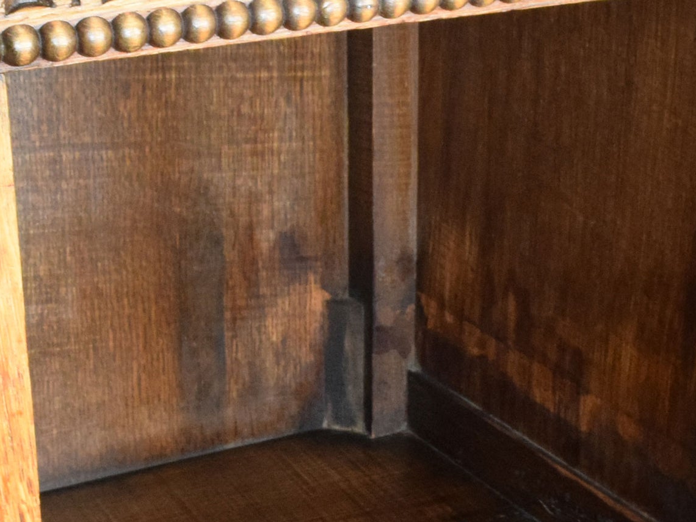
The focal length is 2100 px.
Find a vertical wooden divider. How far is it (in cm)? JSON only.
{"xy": [384, 209], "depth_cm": 179.2}
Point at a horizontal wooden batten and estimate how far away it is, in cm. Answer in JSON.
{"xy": [576, 510], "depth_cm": 168.8}
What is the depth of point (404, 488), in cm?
178.0
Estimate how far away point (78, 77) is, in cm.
167.8
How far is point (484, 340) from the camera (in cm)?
175.8
